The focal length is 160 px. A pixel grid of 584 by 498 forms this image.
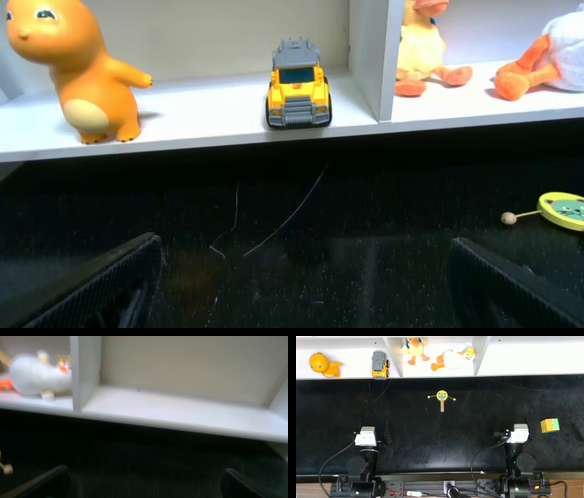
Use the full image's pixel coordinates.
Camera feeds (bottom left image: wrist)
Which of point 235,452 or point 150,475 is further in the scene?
point 235,452

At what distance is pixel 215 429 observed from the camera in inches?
13.09

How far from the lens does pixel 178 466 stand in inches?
13.40

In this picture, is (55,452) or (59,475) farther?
(55,452)

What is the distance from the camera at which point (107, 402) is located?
35.6 centimetres

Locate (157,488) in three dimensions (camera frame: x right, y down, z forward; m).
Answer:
(0.025, 0.130, 0.285)

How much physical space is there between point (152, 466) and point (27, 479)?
22.1 cm

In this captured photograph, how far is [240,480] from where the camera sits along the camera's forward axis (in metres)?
0.080

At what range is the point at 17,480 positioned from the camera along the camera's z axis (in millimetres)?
258

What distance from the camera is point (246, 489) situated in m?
0.074

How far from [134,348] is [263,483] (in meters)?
0.452

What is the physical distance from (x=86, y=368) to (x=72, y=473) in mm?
203

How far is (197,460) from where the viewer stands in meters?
0.368

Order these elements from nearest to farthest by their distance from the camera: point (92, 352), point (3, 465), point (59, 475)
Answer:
1. point (59, 475)
2. point (3, 465)
3. point (92, 352)

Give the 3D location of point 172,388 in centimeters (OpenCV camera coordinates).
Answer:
(8.8, -8.8, 50.3)

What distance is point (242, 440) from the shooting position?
18.73 inches

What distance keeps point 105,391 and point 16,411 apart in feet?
0.803

